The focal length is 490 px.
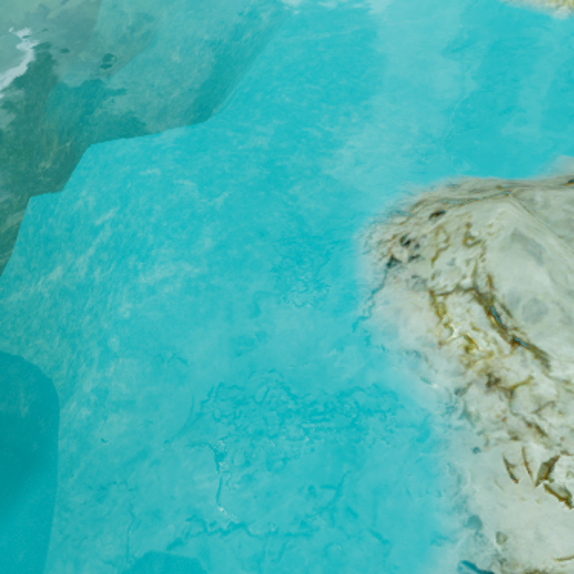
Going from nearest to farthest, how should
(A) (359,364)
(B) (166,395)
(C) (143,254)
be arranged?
1. (A) (359,364)
2. (B) (166,395)
3. (C) (143,254)

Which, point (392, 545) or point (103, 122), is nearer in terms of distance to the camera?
point (392, 545)

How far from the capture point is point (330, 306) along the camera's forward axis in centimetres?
597

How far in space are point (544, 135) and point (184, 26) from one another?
1083 cm

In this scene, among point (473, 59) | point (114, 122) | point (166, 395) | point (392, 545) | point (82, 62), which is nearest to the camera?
point (392, 545)

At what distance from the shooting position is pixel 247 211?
728cm

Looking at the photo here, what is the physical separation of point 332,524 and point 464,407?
171 cm

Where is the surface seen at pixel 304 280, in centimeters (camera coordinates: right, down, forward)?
(20, -7, 638)

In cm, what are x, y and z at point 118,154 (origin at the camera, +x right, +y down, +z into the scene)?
(-290, -224, 833)

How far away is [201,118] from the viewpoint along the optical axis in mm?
13008

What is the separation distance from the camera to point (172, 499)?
5.10 meters

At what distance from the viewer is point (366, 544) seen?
449cm

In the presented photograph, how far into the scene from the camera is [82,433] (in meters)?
6.08

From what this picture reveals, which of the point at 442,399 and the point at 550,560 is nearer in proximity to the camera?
the point at 550,560

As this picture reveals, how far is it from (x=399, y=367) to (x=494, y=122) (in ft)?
16.0

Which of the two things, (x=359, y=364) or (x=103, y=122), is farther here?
(x=103, y=122)

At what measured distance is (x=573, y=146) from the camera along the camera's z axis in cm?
779

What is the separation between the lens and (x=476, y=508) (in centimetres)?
436

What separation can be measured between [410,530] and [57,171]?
14745 millimetres

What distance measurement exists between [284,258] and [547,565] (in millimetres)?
4295

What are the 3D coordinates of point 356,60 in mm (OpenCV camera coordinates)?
(1228, -4117, 9509)

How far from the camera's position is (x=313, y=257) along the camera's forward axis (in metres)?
6.60

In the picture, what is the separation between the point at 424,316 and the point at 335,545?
2.51m
